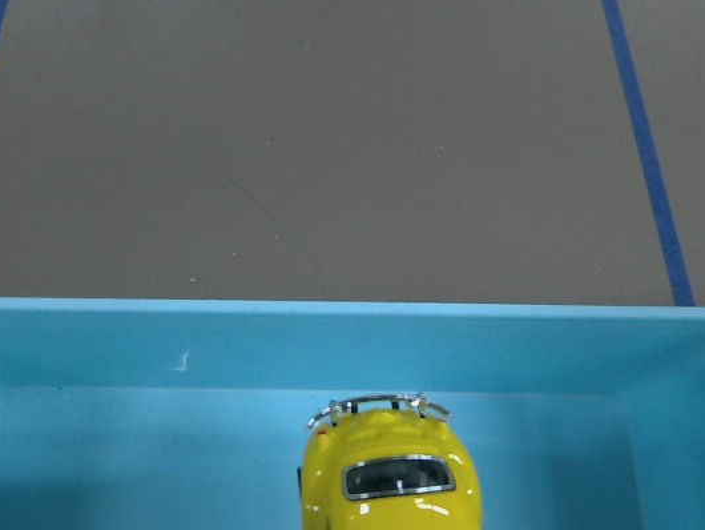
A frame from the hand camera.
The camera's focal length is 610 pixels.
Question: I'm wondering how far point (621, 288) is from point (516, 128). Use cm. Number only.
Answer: 11.1

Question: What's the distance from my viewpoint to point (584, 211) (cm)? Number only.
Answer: 34.5

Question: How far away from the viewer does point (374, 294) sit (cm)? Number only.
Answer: 32.6

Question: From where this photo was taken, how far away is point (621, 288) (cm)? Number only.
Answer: 32.7

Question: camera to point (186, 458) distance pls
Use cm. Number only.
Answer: 29.5

